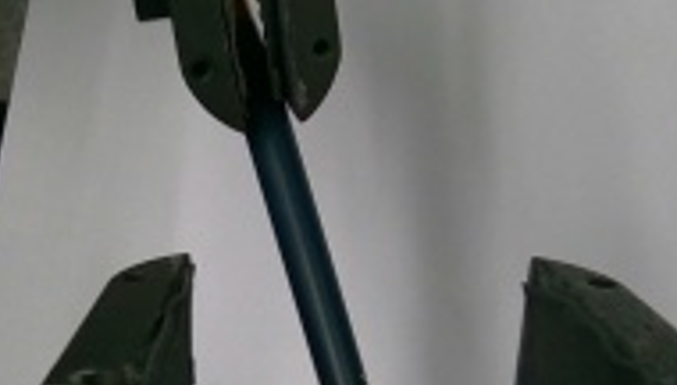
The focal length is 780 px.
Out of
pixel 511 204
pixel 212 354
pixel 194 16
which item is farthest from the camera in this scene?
pixel 511 204

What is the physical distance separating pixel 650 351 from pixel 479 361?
0.454ft

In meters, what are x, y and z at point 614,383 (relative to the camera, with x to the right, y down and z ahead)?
(0.027, 0.019, 0.078)

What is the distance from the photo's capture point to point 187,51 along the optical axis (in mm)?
118

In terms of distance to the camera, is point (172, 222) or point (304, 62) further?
point (172, 222)

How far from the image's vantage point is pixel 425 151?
0.803 ft

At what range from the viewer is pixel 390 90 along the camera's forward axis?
0.839 ft

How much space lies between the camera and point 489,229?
23.2 cm

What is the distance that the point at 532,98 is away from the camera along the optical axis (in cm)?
25.4

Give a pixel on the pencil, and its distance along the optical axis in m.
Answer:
[336,365], 0.106 m

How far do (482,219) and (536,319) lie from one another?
0.14m

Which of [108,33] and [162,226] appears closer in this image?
[162,226]

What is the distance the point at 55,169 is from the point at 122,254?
0.04m

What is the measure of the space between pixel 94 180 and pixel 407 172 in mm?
97

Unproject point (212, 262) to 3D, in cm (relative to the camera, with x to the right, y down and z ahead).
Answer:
(-3.8, 2.1, 22.6)

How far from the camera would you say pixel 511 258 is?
0.23m

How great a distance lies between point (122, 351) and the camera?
0.08 m

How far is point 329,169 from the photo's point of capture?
242 millimetres
